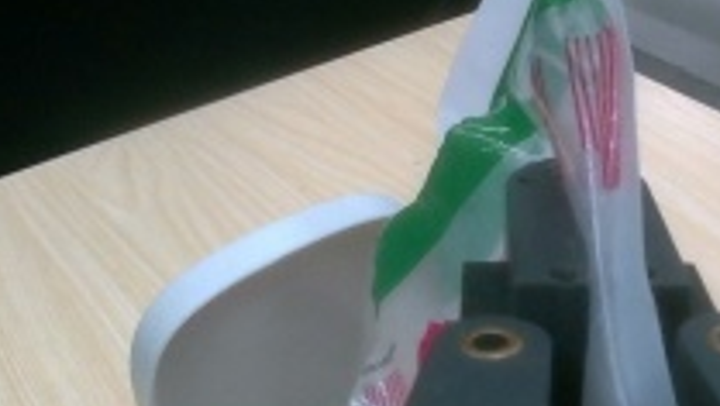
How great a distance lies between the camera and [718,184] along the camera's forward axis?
43.5 cm

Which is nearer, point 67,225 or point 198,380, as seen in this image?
point 198,380

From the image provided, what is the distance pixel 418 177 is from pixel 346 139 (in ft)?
0.21

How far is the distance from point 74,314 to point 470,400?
0.37 meters

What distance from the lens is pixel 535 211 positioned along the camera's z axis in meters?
0.09

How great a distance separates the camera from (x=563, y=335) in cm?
7.8

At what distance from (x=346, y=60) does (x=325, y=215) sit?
1.452 ft

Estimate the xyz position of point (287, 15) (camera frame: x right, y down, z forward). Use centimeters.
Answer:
(-9.6, -26.3, 107.0)

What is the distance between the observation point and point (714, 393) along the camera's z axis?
6.0cm

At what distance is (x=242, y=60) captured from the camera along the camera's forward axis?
1062 mm

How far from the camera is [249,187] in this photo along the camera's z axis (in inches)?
18.62

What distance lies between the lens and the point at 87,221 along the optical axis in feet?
1.51

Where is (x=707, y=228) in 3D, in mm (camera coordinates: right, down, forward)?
(199, 16, 405)

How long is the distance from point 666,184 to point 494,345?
40.8 cm

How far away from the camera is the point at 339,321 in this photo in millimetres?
178

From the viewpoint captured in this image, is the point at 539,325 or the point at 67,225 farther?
the point at 67,225

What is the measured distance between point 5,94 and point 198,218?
56.8 centimetres

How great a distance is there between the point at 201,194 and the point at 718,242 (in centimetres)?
30.4

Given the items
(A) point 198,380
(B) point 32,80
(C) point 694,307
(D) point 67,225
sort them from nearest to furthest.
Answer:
(C) point 694,307 < (A) point 198,380 < (D) point 67,225 < (B) point 32,80

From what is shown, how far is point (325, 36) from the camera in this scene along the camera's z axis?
3.689 feet

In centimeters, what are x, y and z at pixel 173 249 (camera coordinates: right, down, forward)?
(-9.8, 2.5, 43.5)

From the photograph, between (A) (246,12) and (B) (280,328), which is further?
(A) (246,12)

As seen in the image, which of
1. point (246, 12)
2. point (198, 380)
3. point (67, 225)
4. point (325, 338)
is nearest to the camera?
point (198, 380)
